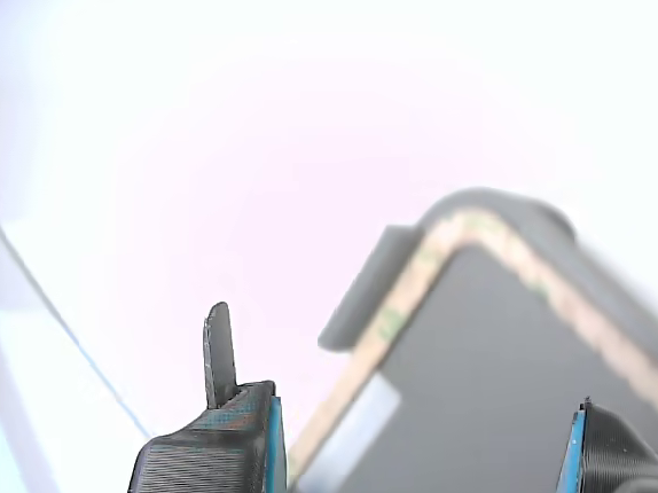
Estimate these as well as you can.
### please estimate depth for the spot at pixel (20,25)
53.3 centimeters from the camera.

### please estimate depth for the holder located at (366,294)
30.7 centimeters from the camera.

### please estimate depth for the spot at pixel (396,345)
31.2 centimeters from the camera.

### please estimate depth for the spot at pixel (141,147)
45.7 centimeters from the camera.

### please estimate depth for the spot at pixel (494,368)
29.0 centimeters from the camera.

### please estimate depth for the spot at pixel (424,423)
30.6 centimeters from the camera.

